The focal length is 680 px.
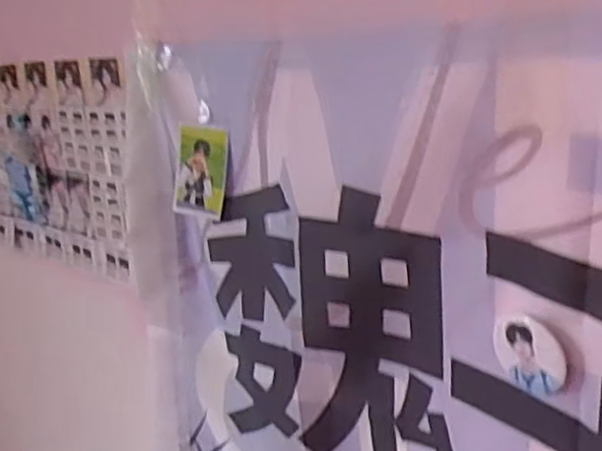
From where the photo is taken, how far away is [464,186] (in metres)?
0.480

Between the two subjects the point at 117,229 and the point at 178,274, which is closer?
the point at 178,274

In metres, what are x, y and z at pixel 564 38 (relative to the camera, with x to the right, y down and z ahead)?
(0.154, -0.109, 0.406)

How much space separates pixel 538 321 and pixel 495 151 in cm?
11.7

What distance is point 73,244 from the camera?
919 mm

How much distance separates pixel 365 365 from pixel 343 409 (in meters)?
0.057

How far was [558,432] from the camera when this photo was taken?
480mm

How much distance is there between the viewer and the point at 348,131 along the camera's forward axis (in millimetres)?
550

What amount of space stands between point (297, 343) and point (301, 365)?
0.93 inches

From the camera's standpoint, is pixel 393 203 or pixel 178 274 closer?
pixel 393 203

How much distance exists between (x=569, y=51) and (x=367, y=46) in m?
0.192

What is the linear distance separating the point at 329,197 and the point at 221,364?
0.269 meters

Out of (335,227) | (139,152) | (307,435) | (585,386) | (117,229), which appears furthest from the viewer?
(117,229)

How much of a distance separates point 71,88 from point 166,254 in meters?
0.255

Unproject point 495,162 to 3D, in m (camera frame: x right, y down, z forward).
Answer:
(0.129, -0.042, 0.461)

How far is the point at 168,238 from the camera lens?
2.416 ft

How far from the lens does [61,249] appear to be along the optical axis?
960 mm

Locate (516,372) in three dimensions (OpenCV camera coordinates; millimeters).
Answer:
(150, 103, 482)

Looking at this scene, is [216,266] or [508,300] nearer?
[508,300]

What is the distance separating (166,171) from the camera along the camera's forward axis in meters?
0.708

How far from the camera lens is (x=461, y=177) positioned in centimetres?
48.0

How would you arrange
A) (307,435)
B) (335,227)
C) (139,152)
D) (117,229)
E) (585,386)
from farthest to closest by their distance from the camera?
(117,229) → (139,152) → (307,435) → (335,227) → (585,386)

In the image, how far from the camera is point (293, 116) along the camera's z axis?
0.568 metres
